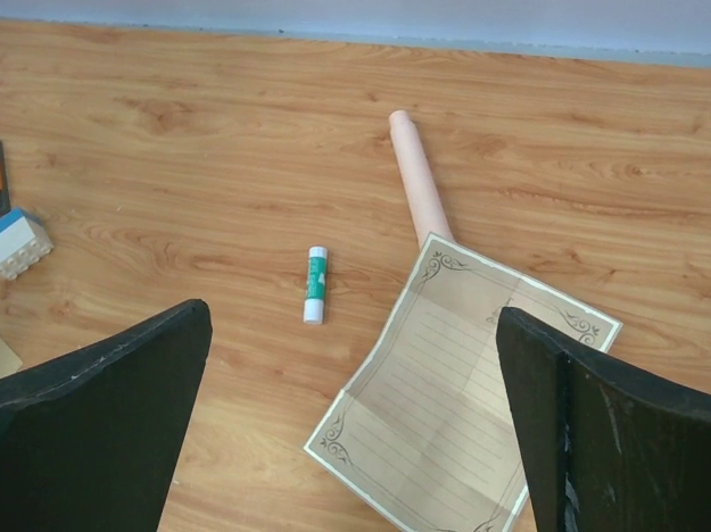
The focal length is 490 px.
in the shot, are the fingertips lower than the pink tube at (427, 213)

Yes.

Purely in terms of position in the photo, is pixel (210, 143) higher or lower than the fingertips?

Pixel (210, 143) is higher in the photo.

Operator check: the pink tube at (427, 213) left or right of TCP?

Going by the photo, right.

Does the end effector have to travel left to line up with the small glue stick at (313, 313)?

Yes.

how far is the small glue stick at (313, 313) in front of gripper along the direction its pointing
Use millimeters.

The small glue stick at (313, 313): 192mm.

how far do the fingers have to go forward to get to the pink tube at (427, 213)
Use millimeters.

275mm more.

